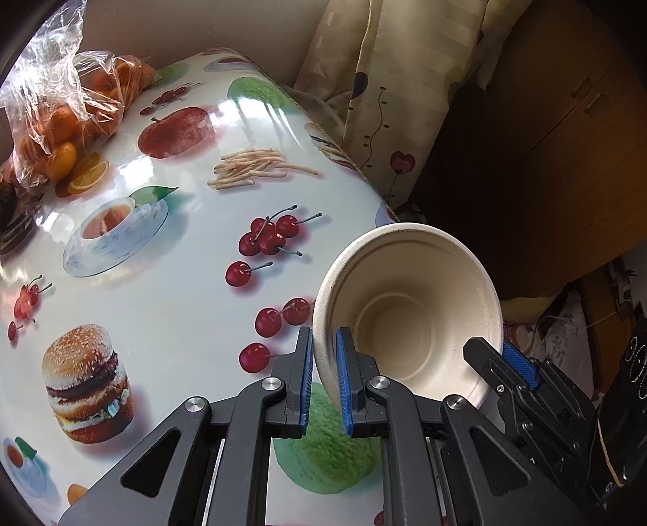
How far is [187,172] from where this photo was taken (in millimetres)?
182

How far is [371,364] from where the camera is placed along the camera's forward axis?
92 mm

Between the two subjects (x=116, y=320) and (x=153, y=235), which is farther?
(x=153, y=235)

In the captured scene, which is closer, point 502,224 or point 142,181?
point 142,181

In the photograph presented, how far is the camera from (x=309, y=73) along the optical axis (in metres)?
0.422

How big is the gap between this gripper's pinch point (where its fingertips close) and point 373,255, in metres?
0.056

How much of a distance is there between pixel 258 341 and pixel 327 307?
6.1 centimetres

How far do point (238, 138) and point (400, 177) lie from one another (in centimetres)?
28.2

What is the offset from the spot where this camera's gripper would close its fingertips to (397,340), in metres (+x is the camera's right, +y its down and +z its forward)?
(0.054, 0.014, 0.037)

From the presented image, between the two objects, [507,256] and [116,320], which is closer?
[116,320]

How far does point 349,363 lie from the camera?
0.091 meters

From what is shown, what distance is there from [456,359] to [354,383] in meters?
0.113

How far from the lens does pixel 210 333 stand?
0.478 ft

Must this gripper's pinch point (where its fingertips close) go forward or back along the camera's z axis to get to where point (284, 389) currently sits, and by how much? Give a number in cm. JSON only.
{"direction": "back", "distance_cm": 5.4}

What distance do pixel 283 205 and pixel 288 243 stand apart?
3.4 centimetres

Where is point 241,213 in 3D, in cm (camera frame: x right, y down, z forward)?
(-6.2, -4.5, 18.1)

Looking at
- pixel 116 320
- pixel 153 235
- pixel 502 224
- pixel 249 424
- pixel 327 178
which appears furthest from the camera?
pixel 502 224

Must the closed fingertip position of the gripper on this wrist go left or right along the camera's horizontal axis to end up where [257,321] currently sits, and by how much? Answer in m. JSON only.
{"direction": "left", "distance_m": 0.042}

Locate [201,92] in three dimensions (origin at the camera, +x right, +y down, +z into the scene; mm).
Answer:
(-148, -220, 220)

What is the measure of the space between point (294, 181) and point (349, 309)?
0.391ft

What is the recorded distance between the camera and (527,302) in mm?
623

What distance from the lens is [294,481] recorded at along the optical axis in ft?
0.401

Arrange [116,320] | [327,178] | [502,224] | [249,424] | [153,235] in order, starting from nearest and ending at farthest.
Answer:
[249,424], [116,320], [153,235], [327,178], [502,224]

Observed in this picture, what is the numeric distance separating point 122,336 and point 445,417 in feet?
0.607

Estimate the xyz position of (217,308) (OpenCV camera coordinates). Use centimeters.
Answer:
(-6.9, 2.4, 15.3)

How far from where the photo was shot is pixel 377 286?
0.164m

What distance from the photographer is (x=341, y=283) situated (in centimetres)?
13.1
